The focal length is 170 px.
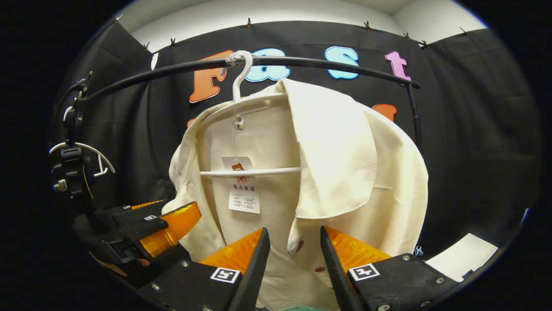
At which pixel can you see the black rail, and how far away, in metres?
(320,64), 0.241 metres

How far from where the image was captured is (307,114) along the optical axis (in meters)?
0.14

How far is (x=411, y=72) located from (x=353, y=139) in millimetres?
1196

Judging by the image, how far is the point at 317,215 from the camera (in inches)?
4.53

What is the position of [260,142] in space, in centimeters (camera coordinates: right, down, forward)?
(-2.0, -1.9, 21.8)

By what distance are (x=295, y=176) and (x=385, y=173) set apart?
4.16 inches

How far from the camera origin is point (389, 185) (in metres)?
0.13

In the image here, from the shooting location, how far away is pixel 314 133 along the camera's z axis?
5.31 inches

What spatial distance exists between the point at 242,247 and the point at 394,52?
1.33 meters

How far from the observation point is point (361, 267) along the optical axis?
63 mm

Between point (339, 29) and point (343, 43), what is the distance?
0.17 m

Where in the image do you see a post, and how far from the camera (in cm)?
(416, 115), 30.5 cm

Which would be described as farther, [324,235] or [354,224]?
[354,224]

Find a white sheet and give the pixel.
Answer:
(462, 258)

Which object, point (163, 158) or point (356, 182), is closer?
point (356, 182)

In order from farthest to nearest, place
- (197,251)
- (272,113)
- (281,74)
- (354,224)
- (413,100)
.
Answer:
(281,74) > (413,100) > (197,251) > (272,113) > (354,224)

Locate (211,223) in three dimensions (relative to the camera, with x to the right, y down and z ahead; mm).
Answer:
(-127, 146, 275)

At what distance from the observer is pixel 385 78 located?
27.4 centimetres

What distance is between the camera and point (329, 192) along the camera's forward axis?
11.8cm

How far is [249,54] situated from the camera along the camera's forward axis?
20.1cm
